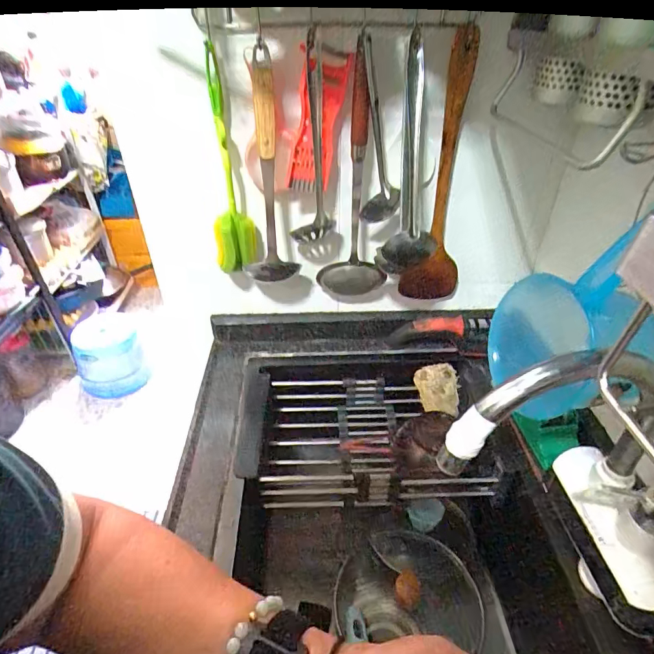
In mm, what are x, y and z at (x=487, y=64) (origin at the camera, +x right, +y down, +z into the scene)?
(191, -311, 512)

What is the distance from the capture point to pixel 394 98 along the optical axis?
1.838ft

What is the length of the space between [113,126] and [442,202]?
1980 millimetres

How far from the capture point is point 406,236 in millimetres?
532

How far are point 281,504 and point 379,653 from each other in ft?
1.304

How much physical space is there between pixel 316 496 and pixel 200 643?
0.367m

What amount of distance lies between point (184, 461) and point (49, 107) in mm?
1848

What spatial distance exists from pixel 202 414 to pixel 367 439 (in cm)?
27.0

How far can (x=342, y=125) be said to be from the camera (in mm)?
567

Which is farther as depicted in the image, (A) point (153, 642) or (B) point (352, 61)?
(B) point (352, 61)

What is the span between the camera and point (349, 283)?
700 millimetres

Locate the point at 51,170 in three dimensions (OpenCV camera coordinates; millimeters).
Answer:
(-1146, -650, 1796)

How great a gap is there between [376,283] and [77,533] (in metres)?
0.540

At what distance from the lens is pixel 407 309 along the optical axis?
0.767 metres

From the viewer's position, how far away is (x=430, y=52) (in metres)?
0.500

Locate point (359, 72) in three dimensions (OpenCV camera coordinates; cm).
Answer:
(4.0, -31.1, 52.8)

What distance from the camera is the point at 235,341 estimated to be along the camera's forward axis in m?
0.783

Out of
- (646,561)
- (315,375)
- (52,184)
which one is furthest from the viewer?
(52,184)

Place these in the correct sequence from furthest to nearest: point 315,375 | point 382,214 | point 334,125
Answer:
point 315,375
point 382,214
point 334,125

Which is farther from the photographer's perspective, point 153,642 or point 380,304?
point 380,304

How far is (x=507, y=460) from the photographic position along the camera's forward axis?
1.891ft

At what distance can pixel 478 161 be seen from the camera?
0.603 metres

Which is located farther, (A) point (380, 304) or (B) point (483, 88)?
(A) point (380, 304)
